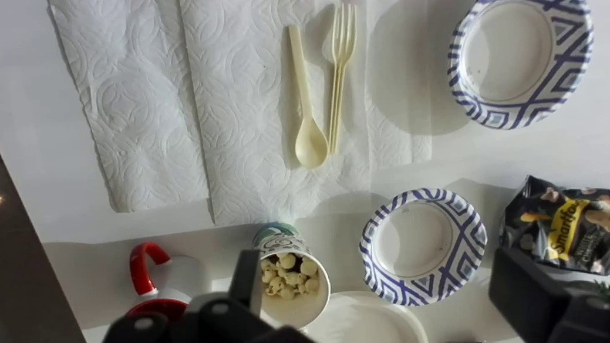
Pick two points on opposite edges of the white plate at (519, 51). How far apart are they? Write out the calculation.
Actual size ≈ 14.0 cm
Opposite edges: (448, 64), (586, 64)
Size in the image = 586 − 448 = 138 px
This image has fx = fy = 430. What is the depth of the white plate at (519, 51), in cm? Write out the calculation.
Depth = focal length × actual size / size in the image = 430 × 14.0 / 138 = 43.6 cm
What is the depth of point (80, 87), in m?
0.430
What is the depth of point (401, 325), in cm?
55.5
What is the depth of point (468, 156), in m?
0.494
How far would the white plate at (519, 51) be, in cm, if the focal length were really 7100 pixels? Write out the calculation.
Depth = focal length × actual size / size in the image = 7100 × 14.0 / 138 = 720.3 cm
